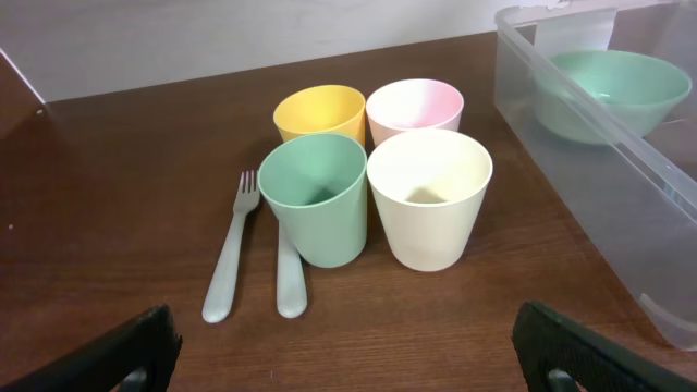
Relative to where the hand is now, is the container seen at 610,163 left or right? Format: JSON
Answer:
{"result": "right"}
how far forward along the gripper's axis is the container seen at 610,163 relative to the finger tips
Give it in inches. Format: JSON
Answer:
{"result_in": 5.5}
